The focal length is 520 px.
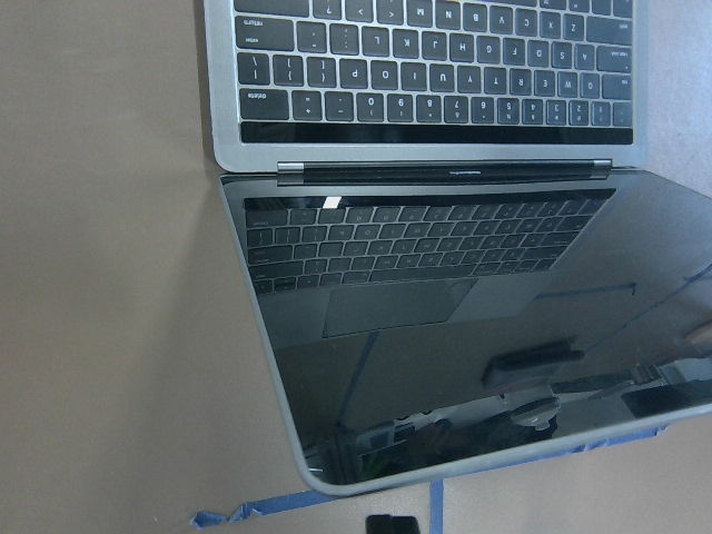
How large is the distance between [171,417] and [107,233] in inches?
4.26

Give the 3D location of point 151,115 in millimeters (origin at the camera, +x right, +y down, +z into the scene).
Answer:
(-108, -82, 272)

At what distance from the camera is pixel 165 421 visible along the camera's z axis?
291 millimetres

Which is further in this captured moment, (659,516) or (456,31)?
(659,516)

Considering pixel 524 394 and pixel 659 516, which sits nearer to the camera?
pixel 524 394

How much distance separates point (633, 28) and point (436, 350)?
0.328 metres

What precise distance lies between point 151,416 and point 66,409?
4.3 centimetres

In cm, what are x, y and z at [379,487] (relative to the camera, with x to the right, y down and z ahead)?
(0.5, 4.9, 11.5)

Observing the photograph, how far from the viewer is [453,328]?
0.172 meters

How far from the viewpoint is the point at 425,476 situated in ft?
0.387

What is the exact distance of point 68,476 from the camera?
0.277 meters

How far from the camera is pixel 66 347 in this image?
270 millimetres

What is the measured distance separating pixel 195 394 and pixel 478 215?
0.613 feet

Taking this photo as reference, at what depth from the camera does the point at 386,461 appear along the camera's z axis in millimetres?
120

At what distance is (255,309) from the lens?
17.1 cm

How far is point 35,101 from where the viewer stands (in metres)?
0.254

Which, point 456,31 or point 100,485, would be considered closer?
point 100,485

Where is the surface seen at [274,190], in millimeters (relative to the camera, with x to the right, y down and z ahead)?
(-44, -42, 276)

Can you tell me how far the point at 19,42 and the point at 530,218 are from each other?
27.0 centimetres

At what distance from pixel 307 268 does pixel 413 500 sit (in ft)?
0.730

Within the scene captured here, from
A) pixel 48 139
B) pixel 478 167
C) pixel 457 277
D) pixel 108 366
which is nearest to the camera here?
pixel 457 277

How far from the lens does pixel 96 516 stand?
0.930 feet

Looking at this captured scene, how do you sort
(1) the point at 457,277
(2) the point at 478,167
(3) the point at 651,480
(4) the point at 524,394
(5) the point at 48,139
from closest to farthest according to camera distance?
(4) the point at 524,394
(1) the point at 457,277
(5) the point at 48,139
(2) the point at 478,167
(3) the point at 651,480
